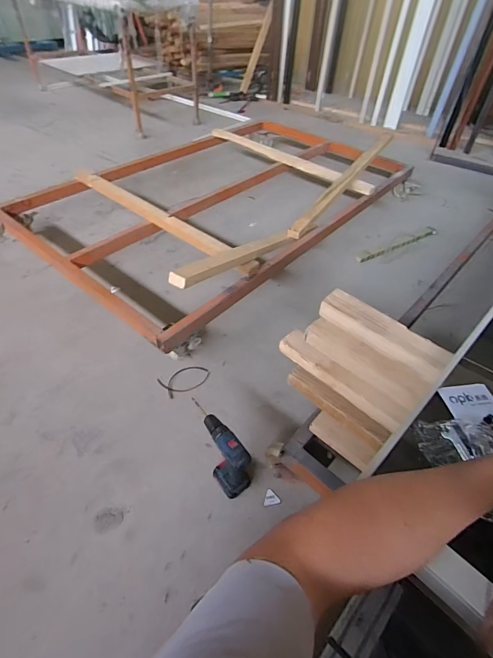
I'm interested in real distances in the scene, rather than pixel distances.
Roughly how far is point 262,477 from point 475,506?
0.704 m

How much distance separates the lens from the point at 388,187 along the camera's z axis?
2240mm

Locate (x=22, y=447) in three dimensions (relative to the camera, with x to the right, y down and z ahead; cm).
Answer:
(-65.0, 34.3, 105.0)

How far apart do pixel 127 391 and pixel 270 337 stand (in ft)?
1.786

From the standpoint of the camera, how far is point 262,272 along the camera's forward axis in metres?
1.419

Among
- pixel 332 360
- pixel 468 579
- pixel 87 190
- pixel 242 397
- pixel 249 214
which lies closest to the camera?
pixel 468 579

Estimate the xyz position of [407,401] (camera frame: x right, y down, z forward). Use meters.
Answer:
(0.297, 0.134, 0.669)

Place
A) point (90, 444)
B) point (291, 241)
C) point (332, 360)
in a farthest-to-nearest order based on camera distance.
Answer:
1. point (291, 241)
2. point (90, 444)
3. point (332, 360)

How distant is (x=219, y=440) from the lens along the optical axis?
863mm

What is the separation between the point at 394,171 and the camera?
7.441 ft

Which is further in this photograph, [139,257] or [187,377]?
[139,257]

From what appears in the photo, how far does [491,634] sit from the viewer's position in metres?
0.345

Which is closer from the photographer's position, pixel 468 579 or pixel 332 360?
pixel 468 579

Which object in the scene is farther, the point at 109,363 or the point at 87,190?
the point at 87,190

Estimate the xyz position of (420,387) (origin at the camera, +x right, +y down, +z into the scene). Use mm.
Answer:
(304, 102, 634)

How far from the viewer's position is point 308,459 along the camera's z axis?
829 mm

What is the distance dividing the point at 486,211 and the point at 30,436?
242.5cm

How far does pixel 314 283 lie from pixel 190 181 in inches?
50.30

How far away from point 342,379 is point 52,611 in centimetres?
81.3

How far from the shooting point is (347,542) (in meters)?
0.342

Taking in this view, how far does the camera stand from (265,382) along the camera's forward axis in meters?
1.257

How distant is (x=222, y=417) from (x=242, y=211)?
1.346 m

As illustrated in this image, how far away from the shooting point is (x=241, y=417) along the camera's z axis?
116.3cm
